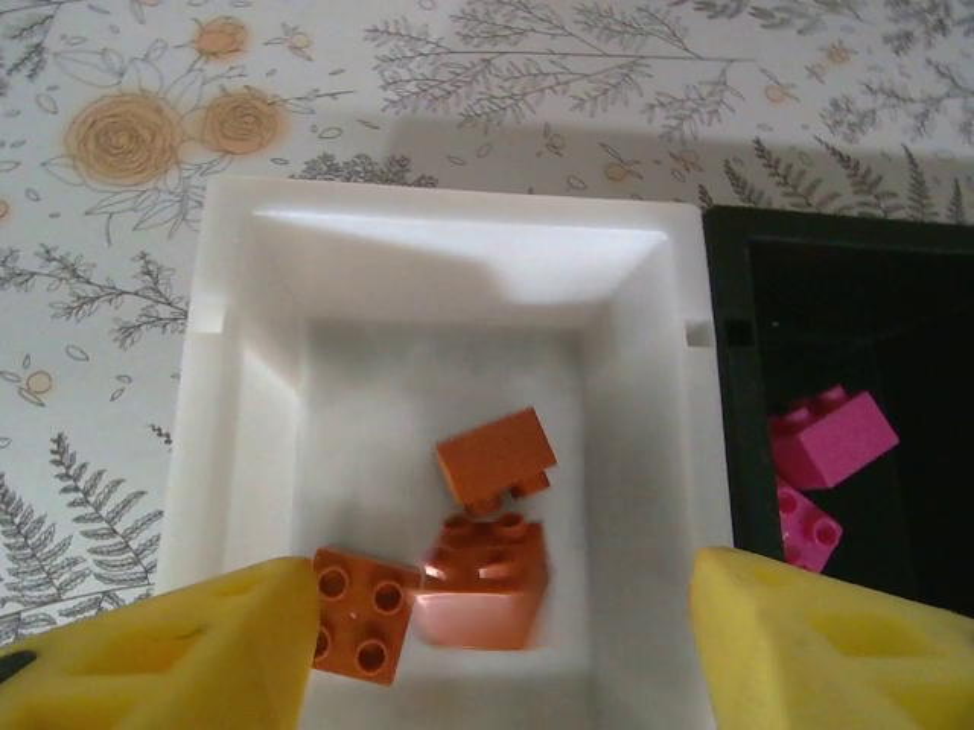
Which should be considered closer to the gripper's fingertips, the black tray at x=827, y=300 or the orange-brown brick at x=478, y=599?

The orange-brown brick.

In camera terms, the target is the brown lego at x=362, y=592: what left/right, up/down and forward/back move should the pink brick at x=833, y=434 make to get there?

Left: 14.6 centimeters, down: 4.3 centimeters, back: 1.9 centimeters.

